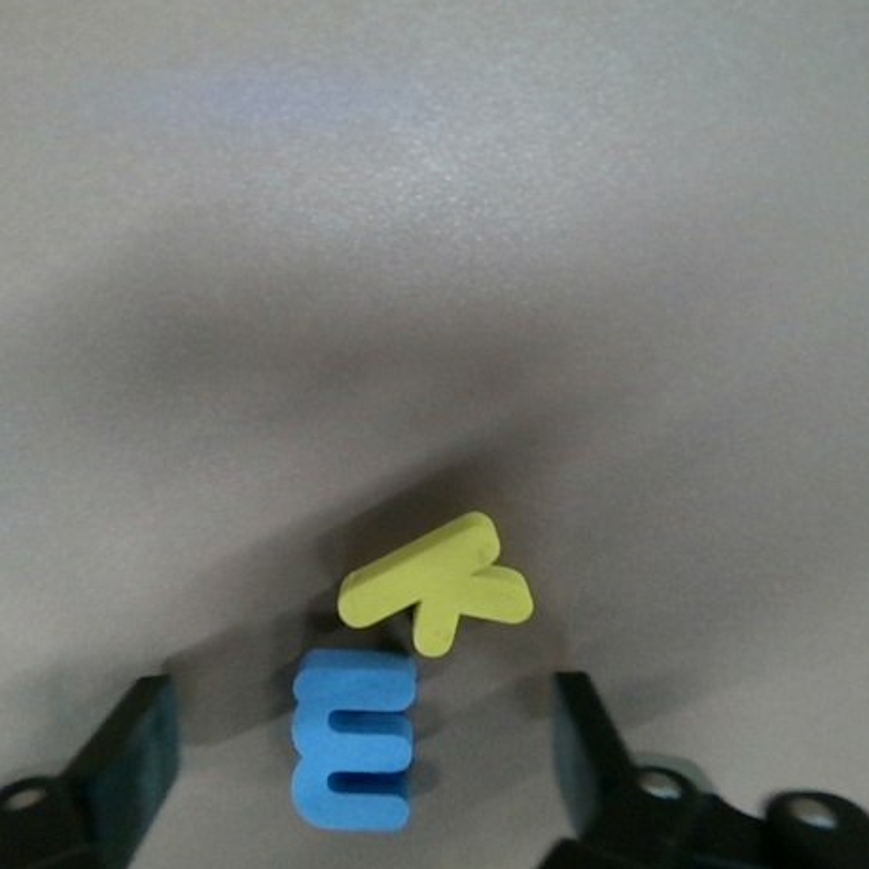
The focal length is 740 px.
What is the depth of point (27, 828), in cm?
10.0
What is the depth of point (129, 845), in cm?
12.5
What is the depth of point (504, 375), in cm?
14.2
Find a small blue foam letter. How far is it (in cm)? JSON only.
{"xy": [353, 733], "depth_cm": 14.5}
